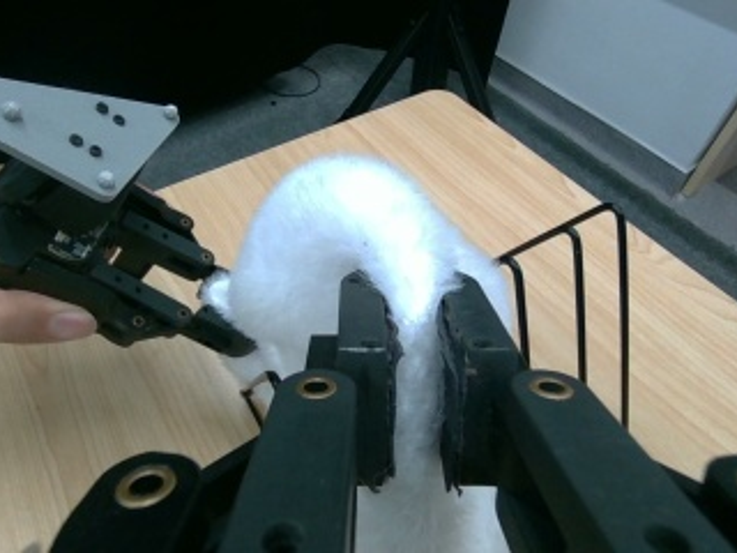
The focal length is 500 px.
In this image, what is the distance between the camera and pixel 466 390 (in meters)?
0.078

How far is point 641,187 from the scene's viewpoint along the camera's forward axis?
1379 mm

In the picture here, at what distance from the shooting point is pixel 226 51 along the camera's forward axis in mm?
1436

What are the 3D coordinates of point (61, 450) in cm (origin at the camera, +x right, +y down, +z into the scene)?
(-19.2, 10.9, 30.7)

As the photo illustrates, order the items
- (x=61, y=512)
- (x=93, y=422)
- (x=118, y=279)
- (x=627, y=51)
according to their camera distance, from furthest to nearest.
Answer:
(x=627, y=51) > (x=93, y=422) > (x=61, y=512) > (x=118, y=279)

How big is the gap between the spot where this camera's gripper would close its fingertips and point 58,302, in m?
0.172

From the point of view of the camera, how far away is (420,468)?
9.0cm

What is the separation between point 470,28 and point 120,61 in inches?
36.44

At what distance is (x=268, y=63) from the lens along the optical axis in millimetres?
1549

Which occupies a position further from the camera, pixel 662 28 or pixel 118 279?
pixel 662 28

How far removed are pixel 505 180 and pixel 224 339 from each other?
0.330 metres

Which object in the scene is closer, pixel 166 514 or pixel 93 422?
pixel 166 514

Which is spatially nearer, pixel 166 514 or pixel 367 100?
pixel 166 514

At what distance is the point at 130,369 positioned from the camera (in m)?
0.344

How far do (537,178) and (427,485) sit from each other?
0.445 meters

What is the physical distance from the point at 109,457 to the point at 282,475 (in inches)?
12.21

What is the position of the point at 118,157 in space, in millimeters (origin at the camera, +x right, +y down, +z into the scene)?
(-93, -44, 184)

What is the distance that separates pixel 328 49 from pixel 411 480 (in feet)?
6.426

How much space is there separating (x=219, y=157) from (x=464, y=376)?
1.496 m

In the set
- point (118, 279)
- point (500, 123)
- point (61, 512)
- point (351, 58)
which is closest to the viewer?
point (118, 279)

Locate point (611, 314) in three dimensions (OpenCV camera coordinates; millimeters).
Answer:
(188, 29, 389)

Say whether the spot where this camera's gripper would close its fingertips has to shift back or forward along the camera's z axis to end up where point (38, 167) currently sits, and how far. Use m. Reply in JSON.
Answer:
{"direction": "forward", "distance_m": 0.052}

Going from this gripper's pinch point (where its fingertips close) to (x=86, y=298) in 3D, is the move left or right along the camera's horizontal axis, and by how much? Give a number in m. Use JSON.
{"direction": "left", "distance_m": 0.129}

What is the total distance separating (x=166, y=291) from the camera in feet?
1.266

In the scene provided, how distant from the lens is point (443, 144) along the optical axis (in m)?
0.516

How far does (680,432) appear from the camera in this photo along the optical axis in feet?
1.083

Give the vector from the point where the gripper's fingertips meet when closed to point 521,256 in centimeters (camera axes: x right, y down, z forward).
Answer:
(12.1, -2.5, 30.9)
